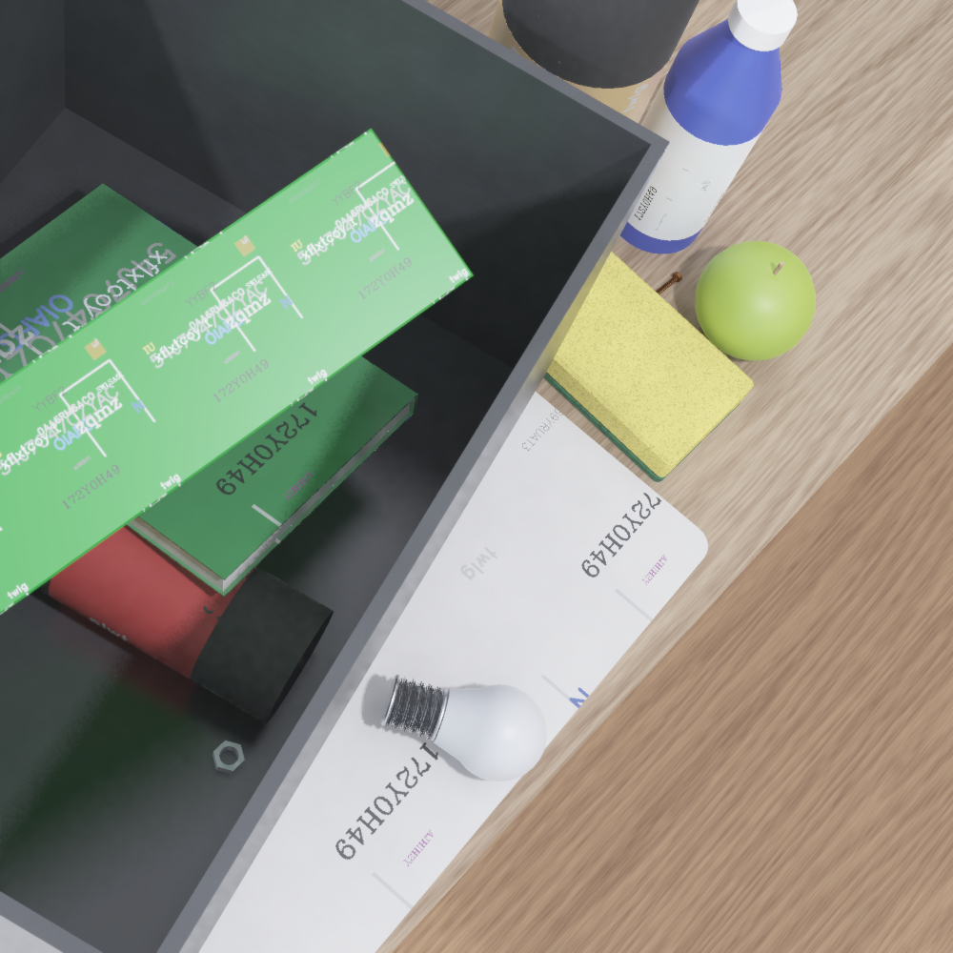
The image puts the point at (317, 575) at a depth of 84.2 centimetres.
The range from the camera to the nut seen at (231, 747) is 79.4 centimetres.
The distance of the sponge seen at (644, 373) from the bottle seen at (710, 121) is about 13.5 centimetres.
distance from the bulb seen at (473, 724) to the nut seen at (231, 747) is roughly 11.3 centimetres
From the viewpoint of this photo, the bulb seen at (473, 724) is 78.9 centimetres away.
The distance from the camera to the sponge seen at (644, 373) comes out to 90.4 centimetres.
